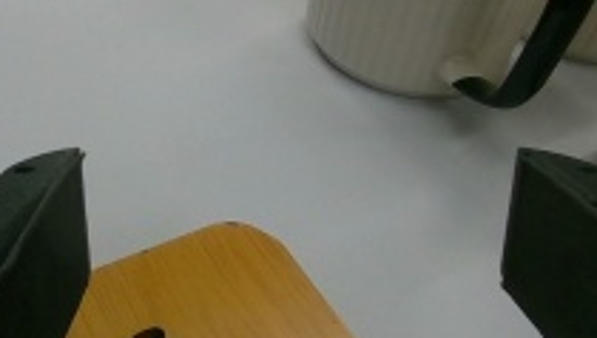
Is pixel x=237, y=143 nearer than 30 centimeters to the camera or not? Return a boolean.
True
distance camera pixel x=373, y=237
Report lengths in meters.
Its depth is about 0.191 meters.
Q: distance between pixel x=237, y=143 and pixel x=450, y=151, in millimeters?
About 77 millimeters, straight-line.
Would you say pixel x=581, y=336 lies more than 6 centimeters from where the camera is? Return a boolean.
True
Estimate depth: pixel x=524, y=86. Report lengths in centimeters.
Approximately 19.5 centimeters.
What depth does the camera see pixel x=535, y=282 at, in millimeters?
I'd estimate 95 millimeters.
